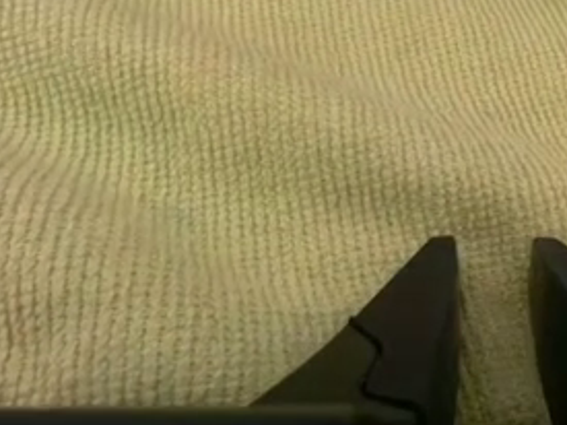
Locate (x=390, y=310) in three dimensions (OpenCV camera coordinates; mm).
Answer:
(13, 11, 79)

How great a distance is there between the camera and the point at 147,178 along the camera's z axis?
0.116 metres

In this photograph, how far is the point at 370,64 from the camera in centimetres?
12.3

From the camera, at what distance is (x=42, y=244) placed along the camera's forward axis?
0.355ft

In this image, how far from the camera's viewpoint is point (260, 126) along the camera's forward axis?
114 millimetres

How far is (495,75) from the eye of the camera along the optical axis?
11.9 centimetres

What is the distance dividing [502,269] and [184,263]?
0.048m

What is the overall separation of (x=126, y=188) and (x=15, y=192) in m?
0.015

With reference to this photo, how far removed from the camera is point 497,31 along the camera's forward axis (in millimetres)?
124

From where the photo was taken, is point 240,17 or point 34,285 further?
point 240,17

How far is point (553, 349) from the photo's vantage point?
0.087m

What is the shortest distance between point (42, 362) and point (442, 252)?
5.6 centimetres

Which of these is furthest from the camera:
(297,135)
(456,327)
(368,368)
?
(297,135)

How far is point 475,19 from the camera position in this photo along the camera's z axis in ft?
0.416

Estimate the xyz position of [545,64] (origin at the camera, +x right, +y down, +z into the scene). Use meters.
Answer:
(0.049, -0.028, 0.119)

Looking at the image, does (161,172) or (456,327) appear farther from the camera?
(161,172)

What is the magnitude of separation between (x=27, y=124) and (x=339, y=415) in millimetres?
99

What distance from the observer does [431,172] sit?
106mm

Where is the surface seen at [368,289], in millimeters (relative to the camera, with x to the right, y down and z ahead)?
(13, 12, 101)

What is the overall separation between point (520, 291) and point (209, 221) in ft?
0.164

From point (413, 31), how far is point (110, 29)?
55mm

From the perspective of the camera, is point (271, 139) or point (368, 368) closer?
point (368, 368)

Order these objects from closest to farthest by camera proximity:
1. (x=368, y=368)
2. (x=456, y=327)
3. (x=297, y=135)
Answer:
(x=368, y=368) → (x=456, y=327) → (x=297, y=135)
